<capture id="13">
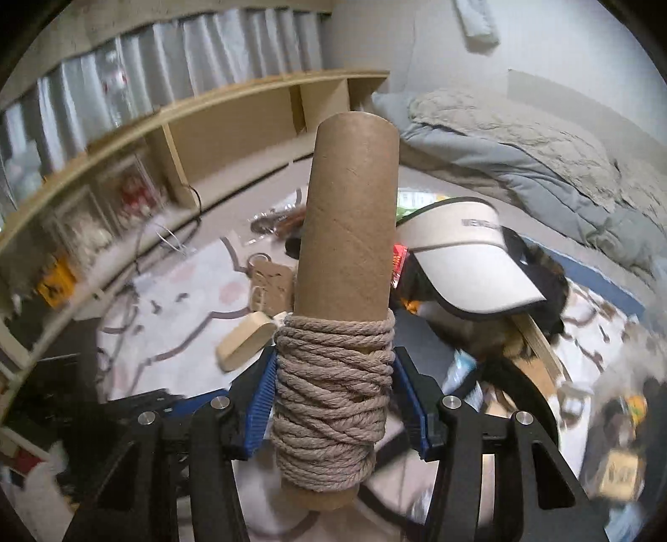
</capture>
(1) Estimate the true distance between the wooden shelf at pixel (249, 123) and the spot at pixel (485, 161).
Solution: 32.7 in
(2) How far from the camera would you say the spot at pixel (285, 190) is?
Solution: 25.2 in
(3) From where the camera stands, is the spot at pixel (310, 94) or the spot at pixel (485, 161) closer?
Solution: the spot at pixel (485, 161)
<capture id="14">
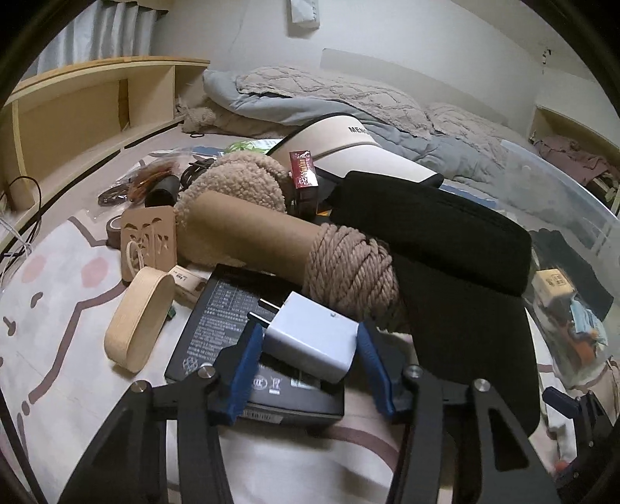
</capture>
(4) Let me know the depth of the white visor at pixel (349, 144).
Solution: 10.0 in
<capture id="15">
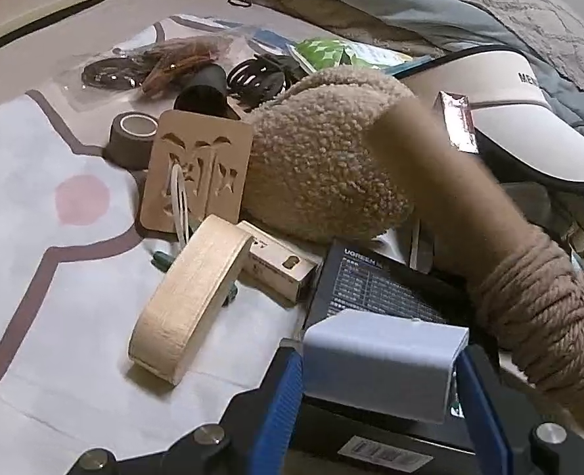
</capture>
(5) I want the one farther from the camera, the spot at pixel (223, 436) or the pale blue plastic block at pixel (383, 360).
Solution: the pale blue plastic block at pixel (383, 360)
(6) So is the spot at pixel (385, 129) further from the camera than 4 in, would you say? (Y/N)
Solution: Y
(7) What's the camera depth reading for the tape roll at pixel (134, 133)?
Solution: 10.2 in
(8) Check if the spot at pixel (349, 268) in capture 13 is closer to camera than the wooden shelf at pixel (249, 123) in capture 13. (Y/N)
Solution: Y
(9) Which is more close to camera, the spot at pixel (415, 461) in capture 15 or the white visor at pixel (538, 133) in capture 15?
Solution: the spot at pixel (415, 461) in capture 15
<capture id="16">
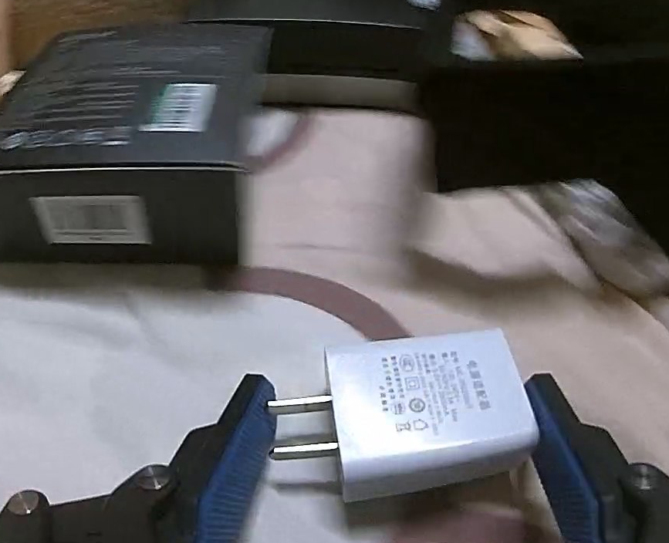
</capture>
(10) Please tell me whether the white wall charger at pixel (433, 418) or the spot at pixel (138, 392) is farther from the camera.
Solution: the spot at pixel (138, 392)
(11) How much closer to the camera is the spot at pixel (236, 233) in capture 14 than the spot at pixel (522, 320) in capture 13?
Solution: 4.1 in
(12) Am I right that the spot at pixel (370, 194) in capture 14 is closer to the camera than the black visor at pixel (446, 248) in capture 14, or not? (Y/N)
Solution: N
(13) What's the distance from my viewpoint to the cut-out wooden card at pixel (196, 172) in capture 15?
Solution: 9.5 in
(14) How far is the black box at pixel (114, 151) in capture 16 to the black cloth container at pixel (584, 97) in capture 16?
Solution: 5.3 in
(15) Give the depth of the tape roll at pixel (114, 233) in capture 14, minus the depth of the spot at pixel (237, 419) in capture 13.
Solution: 5.3 in
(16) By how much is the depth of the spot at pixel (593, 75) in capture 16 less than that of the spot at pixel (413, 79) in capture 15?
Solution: 7.8 in
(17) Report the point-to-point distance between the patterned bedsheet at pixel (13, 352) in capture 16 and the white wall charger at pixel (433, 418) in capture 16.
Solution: 4.9 in
